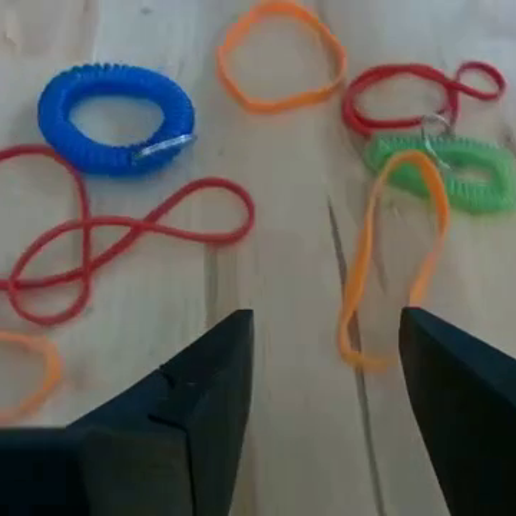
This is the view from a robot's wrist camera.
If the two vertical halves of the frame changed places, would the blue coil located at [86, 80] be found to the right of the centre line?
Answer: yes
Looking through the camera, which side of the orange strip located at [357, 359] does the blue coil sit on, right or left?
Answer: left
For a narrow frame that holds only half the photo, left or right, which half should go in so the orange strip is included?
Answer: right
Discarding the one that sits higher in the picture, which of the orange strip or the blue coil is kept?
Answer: the orange strip
